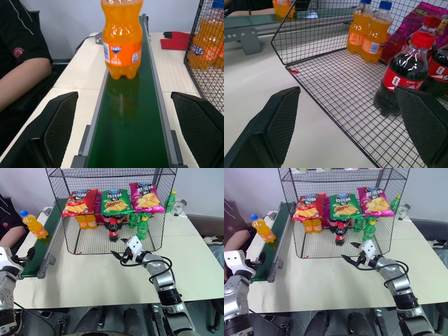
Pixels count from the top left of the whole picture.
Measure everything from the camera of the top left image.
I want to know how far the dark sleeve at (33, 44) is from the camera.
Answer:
48.3 centimetres.
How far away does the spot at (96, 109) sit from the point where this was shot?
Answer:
18.4 centimetres.
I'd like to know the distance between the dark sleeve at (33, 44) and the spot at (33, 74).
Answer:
11.6 centimetres.
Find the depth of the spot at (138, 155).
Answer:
13.3 centimetres.
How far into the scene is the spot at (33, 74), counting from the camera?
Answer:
45.2 centimetres.
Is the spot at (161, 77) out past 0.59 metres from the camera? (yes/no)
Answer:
No.
